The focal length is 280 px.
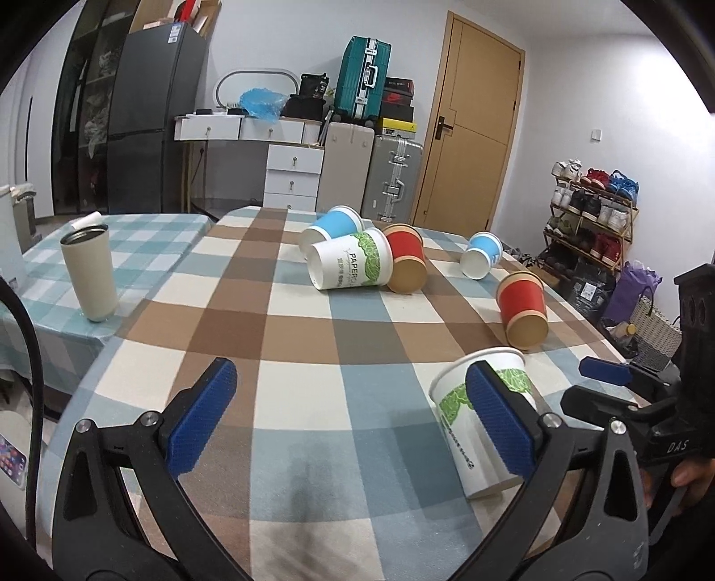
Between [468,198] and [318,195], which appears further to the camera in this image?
[468,198]

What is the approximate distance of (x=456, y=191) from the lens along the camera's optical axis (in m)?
2.73

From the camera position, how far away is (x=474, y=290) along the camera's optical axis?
0.45 m

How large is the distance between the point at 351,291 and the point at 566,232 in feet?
8.07

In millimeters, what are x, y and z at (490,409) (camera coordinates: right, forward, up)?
(53, 89, -47)

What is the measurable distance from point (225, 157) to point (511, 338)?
2575mm

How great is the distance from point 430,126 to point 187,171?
2317 mm

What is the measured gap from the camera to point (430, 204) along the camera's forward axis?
2.76 meters

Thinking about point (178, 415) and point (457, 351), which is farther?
point (457, 351)

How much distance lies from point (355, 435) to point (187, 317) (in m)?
0.21

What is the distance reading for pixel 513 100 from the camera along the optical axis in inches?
87.94

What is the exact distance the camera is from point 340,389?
8.71 inches

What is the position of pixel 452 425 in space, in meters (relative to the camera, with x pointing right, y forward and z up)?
(0.067, 0.158, -0.092)

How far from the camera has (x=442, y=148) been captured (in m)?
2.48

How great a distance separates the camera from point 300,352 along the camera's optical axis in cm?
25.3

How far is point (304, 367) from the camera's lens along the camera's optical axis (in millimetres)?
237

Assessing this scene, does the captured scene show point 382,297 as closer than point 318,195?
Yes

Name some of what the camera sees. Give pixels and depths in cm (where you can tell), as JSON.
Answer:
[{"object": "white leaf cup", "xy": [351, 265], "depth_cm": 34.5}, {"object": "red cup", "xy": [520, 308], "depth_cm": 30.4}, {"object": "checked tablecloth", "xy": [312, 402], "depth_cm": 20.3}, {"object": "green leaf band", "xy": [455, 404]}, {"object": "small blue cup", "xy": [481, 254], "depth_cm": 47.3}, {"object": "beige tumbler", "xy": [90, 272]}]
